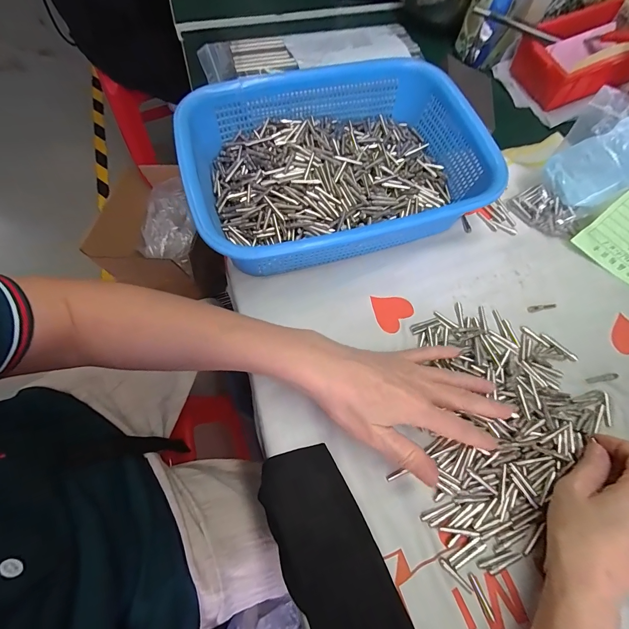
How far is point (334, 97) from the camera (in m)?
0.30
